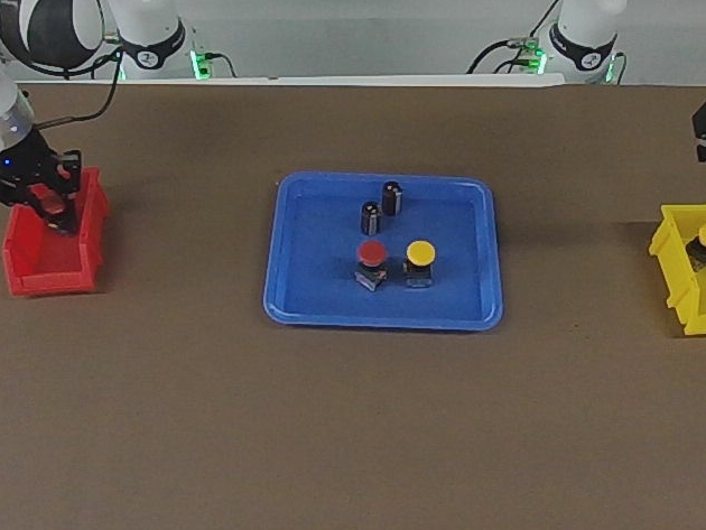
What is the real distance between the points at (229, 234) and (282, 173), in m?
0.144
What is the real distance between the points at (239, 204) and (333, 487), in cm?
45.8
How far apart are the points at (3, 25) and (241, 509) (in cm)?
62.3
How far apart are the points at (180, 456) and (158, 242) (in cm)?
33.0
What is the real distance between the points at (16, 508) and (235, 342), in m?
0.322
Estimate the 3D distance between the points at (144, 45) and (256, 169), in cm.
35.9
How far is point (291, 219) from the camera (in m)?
1.050
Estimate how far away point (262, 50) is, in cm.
196.3
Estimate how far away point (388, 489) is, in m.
0.841
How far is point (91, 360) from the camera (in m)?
0.928
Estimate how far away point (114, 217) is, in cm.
106.2
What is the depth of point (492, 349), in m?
0.949
